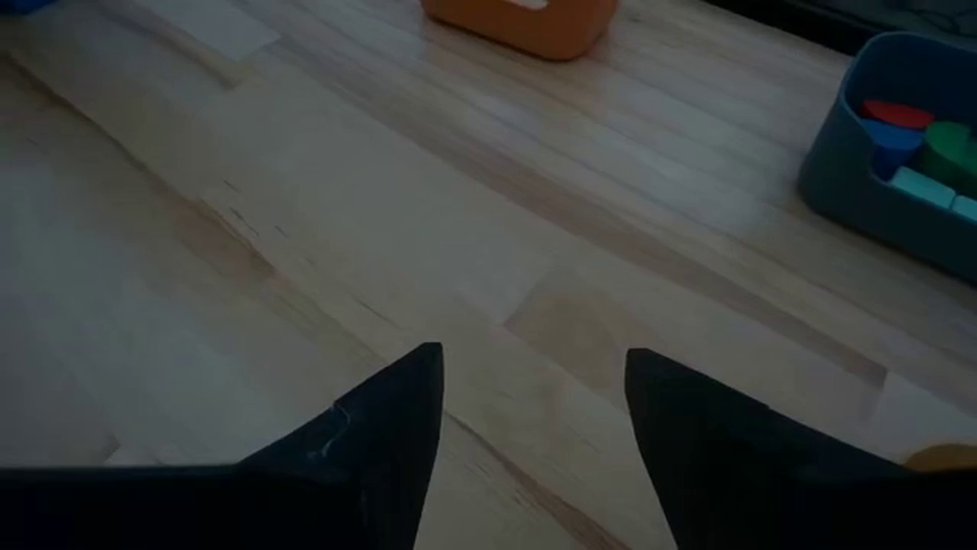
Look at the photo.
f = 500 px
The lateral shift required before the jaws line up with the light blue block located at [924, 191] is 21 centimeters right.
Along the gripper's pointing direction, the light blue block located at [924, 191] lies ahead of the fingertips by 16 centimeters.
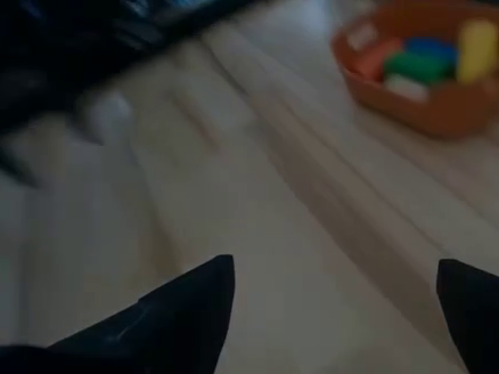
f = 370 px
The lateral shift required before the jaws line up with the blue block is 10 centimeters right.
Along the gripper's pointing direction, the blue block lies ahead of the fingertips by 27 centimeters.
